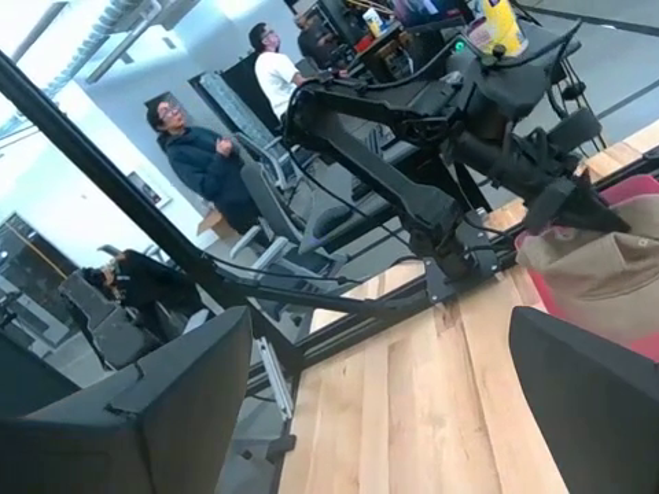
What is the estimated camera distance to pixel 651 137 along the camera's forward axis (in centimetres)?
70.7

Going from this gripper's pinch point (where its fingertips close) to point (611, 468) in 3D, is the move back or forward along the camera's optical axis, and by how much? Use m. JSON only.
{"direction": "back", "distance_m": 0.037}

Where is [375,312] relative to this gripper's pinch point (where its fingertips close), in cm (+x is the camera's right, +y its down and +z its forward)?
(6.8, 9.6, 67.7)

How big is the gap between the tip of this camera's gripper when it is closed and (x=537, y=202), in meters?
0.38

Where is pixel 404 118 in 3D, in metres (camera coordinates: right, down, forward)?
(0.089, -0.151, 0.525)

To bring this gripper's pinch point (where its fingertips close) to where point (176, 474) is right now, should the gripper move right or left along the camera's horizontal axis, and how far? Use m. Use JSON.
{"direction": "left", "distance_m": 0.037}

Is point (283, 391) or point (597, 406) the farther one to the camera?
point (283, 391)

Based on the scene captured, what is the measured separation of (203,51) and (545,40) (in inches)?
193.18

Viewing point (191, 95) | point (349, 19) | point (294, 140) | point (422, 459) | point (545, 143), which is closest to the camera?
point (545, 143)

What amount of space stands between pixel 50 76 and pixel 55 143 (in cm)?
463.0

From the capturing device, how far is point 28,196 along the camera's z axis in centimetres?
451.8

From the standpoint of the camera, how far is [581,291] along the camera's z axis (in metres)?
0.47

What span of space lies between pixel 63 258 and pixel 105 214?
604mm

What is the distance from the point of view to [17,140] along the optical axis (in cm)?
443.8

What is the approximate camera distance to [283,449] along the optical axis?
725 millimetres

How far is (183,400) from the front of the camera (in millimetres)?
69

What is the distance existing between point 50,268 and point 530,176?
5.14 metres

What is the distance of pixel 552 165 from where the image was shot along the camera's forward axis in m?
0.46

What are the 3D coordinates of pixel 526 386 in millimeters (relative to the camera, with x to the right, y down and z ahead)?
(44, 31, 97)

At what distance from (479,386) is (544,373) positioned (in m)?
0.53

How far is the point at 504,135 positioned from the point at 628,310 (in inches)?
8.57

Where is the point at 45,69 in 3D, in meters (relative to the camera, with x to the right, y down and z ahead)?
(-2.734, -1.716, 4.356)

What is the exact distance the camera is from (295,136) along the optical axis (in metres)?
0.69

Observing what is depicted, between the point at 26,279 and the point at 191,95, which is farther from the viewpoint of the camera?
the point at 191,95

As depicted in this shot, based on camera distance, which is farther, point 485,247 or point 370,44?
point 370,44

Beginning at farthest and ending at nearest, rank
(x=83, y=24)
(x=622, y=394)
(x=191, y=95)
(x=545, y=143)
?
(x=191, y=95) → (x=83, y=24) → (x=545, y=143) → (x=622, y=394)

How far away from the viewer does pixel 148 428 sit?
0.06 meters
